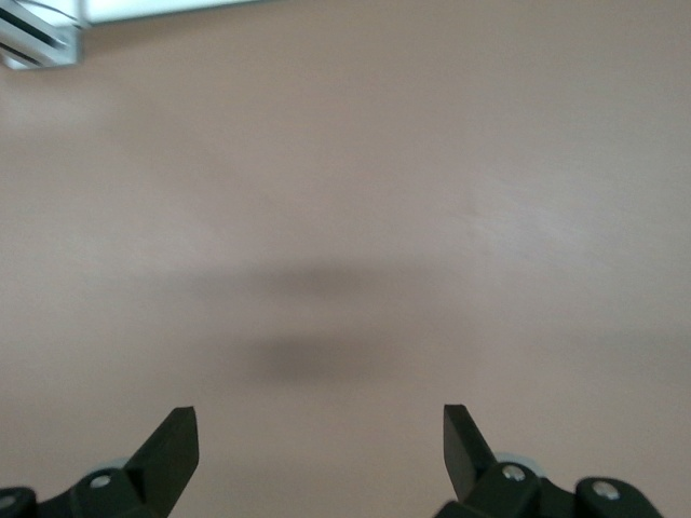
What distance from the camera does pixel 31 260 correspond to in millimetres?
442

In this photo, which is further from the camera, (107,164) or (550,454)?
(107,164)

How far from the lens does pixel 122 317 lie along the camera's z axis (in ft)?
1.407

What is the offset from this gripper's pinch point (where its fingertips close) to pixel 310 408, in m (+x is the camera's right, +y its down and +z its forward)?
(-0.025, 0.081, 0.233)

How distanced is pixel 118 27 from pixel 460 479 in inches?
20.32

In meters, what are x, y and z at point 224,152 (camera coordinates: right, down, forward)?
(-0.124, -0.108, 0.415)

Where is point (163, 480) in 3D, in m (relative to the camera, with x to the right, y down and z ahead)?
(-0.054, 0.065, 0.122)

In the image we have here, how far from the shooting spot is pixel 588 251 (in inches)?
13.79

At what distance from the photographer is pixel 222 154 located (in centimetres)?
41.6

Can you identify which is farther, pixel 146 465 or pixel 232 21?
pixel 232 21

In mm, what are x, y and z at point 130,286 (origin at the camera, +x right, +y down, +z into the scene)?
(-225, 27, 429)

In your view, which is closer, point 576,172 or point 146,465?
point 146,465

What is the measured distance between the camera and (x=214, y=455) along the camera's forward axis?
413 mm

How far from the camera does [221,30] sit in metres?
0.416

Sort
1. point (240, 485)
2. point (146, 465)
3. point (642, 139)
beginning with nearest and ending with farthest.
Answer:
point (146, 465) < point (642, 139) < point (240, 485)

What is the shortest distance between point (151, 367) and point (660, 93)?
528 mm

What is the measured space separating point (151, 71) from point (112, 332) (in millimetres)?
273

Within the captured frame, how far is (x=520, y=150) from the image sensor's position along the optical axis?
36.1cm

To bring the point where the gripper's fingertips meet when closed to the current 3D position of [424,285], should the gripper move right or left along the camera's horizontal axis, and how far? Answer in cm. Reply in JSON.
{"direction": "right", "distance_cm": 8.0}

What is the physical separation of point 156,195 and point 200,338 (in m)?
0.153

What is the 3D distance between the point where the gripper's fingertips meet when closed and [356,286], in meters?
0.229

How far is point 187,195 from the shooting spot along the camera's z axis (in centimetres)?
42.2

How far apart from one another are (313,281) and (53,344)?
0.946 ft

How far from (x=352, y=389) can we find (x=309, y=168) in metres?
0.211

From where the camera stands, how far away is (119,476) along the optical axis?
0.107 metres

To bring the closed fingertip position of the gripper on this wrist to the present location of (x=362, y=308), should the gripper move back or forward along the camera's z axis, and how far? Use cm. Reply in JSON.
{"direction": "forward", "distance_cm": 22.4}

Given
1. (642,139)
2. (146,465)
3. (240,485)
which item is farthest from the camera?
(240,485)
